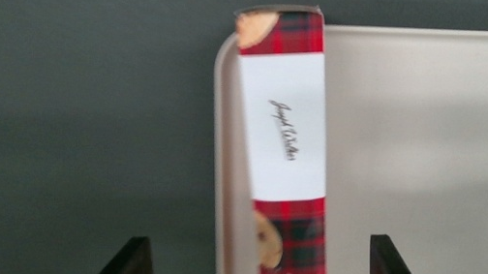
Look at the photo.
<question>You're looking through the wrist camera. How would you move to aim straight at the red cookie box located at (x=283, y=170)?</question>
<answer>1.1 centimetres to the right, 2.5 centimetres up</answer>
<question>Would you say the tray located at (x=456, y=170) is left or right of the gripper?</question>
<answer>Right</answer>
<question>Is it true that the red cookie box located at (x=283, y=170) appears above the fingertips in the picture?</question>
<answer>Yes</answer>
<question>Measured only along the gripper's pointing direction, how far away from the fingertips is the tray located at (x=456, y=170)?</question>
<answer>About 9.2 centimetres</answer>
